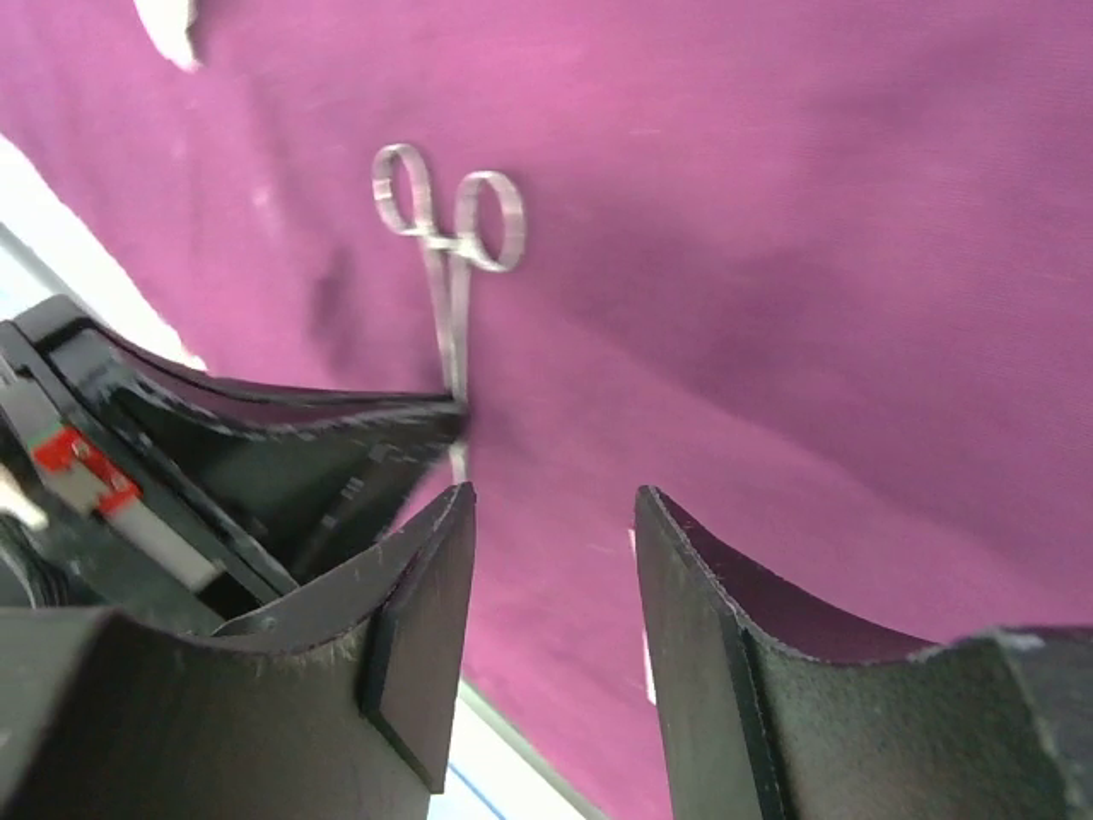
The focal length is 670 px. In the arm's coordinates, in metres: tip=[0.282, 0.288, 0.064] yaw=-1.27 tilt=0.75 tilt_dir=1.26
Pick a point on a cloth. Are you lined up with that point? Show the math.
Cloth: pixel (794, 303)
Where the gripper would land if it went straight down: (668, 418)
Gap right in the image ≈ 0.030 m
Gap up in the image ≈ 0.039 m
Image right, in the arm's axes = (cos(yaw), sin(yaw)) = (cos(-1.27), sin(-1.27)) = (0.296, -0.955)
Image up, in the arm's axes = (-sin(yaw), cos(yaw)) = (0.955, 0.296)
Move = gap right · image right + gap up · image up = 0.030 · (0.296, -0.955) + 0.039 · (0.955, 0.296) = (0.046, -0.017) m
New position = tip + move = (0.282, 0.288) + (0.046, -0.017) = (0.328, 0.271) m
Distance to move = √(0.046² + (-0.017)²) = 0.049 m
Lined up (within 0.02 m)? 0.049 ≥ 0.02, so no
